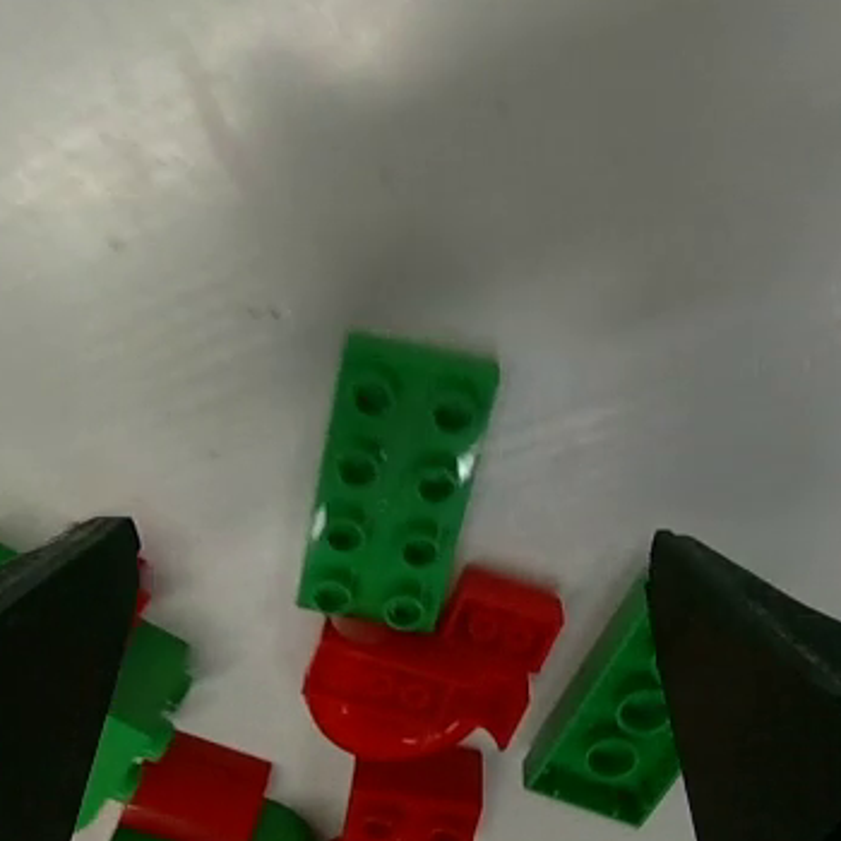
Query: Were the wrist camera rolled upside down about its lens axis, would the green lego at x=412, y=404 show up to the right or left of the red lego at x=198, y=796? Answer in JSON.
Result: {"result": "left"}
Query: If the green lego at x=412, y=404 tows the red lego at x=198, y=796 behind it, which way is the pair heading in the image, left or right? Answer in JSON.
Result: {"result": "right"}
